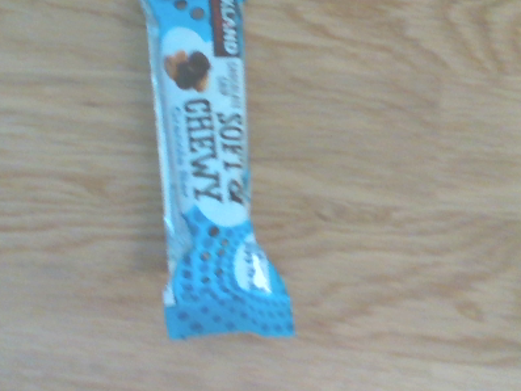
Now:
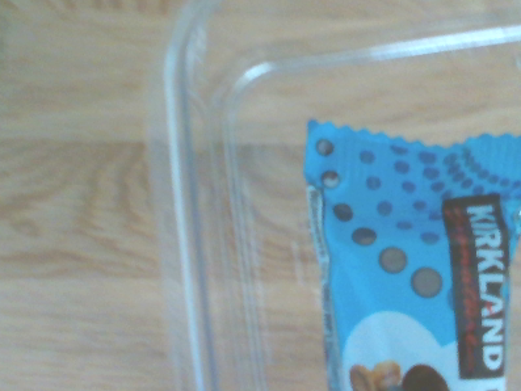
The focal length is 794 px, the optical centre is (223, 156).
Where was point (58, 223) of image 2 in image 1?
[497, 305]
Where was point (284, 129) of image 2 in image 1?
out of view
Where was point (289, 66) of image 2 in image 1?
out of view
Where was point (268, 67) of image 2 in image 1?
out of view
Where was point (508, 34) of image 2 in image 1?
out of view
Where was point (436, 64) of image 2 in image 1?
out of view
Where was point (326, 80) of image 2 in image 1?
out of view
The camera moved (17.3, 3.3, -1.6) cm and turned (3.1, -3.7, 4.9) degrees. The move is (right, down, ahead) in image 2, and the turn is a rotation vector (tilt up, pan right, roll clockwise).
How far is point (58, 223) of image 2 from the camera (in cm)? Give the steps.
In image 1: (497, 305)
Lens distortion: small
Corrected for the turn = (497, 305) rotated by (-3.1, 3.7, -4.9) degrees = (573, 327)
Parallax in x = 573 − 58 = 515 px
Pixels from centre = 573 − 223 = 350 px
Depth = (focal length × move right − pixels from centre × move ahead) ÷ parallax = (794 × 17.3 − 350 × (-1.6)) ÷ 515 = (13736.2 − (-560)) ÷ 515 = 14296.2 ÷ 515 = 27.8 cm
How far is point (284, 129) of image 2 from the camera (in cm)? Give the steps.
In image 1: out of view, so can't triangulate
Depth ≈ 28.8 cm
